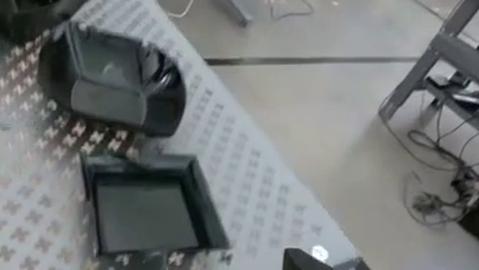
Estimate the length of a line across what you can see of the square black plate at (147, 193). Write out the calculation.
Actual size ~ 6.0 cm
Opposite edges: (92, 205), (211, 199)
Apparent size = sqrt((211 - 92)**2 + (205 - 199)**2) = 119 px
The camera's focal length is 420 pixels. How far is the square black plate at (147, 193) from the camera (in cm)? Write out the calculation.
Distance = focal length * actual size / apparent size = 420 * 6.0 / 119 = 21.2 cm
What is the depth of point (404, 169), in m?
2.22
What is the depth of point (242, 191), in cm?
24.7
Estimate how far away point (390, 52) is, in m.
3.29
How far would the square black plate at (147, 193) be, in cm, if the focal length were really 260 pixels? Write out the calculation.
Distance = focal length * actual size / apparent size = 260 * 6.0 / 119 = 13.1 cm
